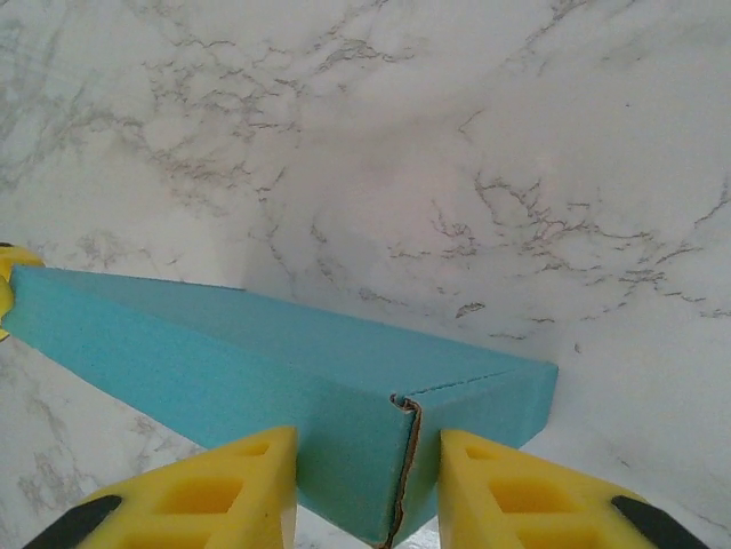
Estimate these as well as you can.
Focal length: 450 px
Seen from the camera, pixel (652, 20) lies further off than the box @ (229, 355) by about 0.060 m.
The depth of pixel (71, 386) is 0.434 m.
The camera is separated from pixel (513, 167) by 0.202 m.
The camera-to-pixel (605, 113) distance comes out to 0.181 m.
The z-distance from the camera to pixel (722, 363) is 0.157 m.
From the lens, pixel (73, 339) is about 0.158 m away.
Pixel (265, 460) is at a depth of 0.075 m.
